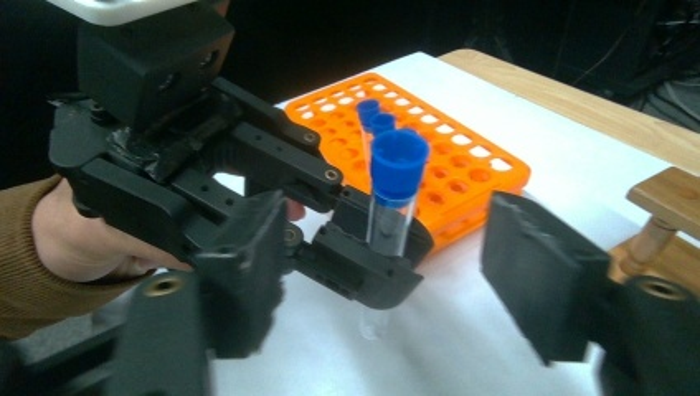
To bring the orange rack @ x=472, y=169 to the middle of the view, should the image content be dragged left or right?
Answer: left
If you had to point to where the orange rack @ x=472, y=169 isn't, would you point right or left of centre?
Answer: left
